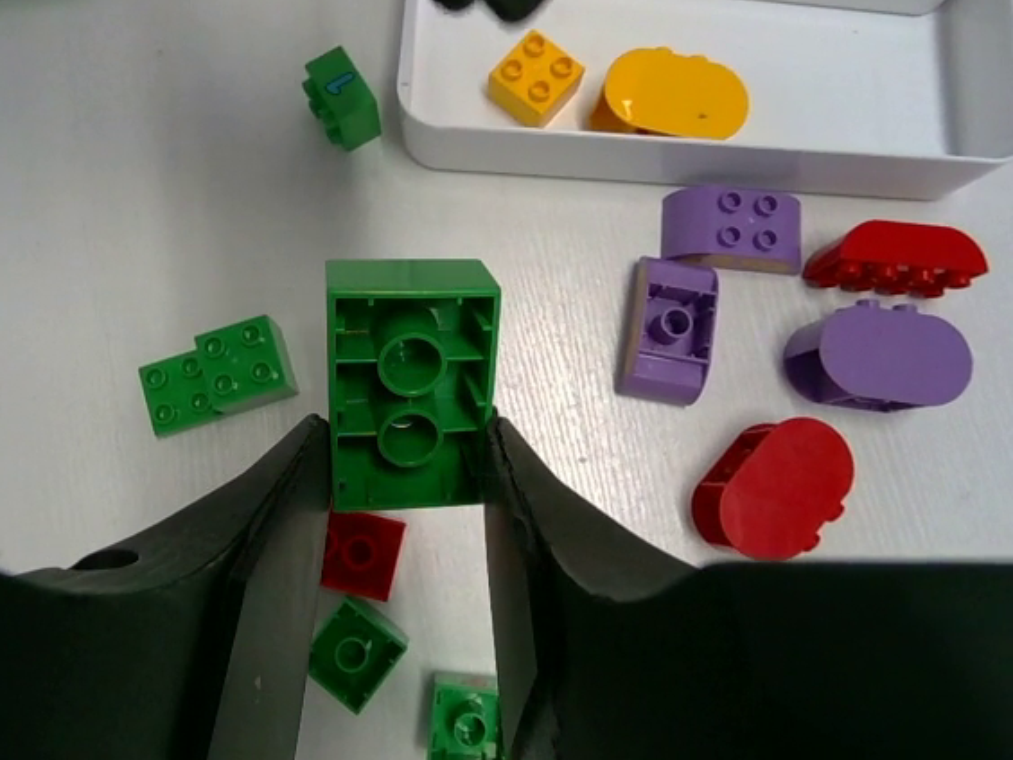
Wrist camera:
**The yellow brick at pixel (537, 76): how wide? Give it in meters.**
0.035 m

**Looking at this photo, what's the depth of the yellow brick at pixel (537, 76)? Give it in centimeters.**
31.8 cm

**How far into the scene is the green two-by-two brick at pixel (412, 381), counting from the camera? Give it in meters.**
0.133 m

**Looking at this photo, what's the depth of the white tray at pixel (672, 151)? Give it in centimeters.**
29.8 cm

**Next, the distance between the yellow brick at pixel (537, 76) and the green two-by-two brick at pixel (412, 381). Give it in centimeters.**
23.2 cm

